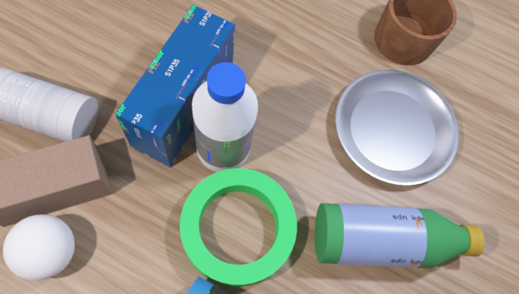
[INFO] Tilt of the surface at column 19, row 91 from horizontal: 2 degrees
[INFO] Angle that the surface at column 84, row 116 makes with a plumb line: 0 degrees
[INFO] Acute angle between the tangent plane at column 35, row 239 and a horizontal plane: 10 degrees
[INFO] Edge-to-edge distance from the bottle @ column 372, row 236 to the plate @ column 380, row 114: 2.9 centimetres
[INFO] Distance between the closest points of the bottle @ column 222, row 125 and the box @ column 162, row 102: 0.9 centimetres
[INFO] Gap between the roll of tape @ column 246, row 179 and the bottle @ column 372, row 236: 2.2 centimetres
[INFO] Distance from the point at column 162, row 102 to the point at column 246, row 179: 11.1 centimetres
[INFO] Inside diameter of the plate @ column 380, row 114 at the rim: 13.3 centimetres
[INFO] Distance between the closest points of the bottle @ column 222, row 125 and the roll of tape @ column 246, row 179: 0.5 centimetres
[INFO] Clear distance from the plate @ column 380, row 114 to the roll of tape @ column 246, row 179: 8.1 centimetres
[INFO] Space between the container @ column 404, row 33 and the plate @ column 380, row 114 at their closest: 2.0 centimetres
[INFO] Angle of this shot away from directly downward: 22 degrees
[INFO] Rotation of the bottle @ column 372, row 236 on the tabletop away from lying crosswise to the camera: 2 degrees
